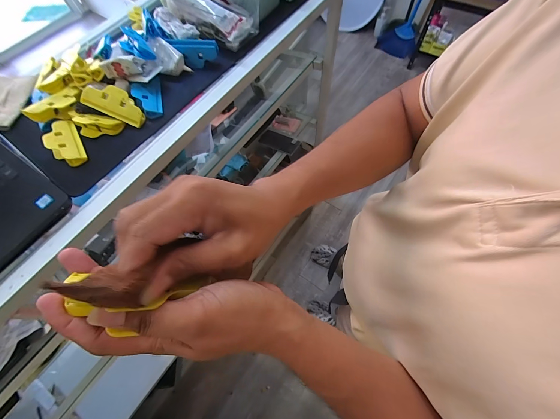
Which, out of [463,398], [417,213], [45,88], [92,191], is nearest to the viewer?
[463,398]

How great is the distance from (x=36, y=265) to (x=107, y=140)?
0.214m

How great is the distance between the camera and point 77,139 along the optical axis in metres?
0.413

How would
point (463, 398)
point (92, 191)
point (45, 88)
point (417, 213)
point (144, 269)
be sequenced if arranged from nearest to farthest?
point (144, 269), point (463, 398), point (417, 213), point (92, 191), point (45, 88)

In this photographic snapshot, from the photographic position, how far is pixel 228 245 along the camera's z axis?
0.182 meters

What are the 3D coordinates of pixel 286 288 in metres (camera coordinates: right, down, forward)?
(0.036, 0.410, 1.300)

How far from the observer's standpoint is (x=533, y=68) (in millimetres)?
163

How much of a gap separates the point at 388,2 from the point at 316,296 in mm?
2520

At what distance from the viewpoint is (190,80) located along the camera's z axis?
1.569 feet

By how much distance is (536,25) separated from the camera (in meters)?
0.169

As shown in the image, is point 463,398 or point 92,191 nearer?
point 463,398

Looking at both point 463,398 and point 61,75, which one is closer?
point 463,398

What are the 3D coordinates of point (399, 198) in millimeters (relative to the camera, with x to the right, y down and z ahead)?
(130, -12, 275)

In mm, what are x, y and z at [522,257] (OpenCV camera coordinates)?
(140, 28, 145)

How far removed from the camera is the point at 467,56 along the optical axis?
223 mm

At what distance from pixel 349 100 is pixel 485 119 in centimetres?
184.7

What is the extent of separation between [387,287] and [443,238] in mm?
93

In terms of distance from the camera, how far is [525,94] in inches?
6.42

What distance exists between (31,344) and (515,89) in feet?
2.540

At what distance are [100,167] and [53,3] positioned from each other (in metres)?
2.427

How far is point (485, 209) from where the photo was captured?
6.64 inches

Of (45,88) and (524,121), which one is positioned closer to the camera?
(524,121)

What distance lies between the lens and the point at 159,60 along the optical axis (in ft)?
1.489
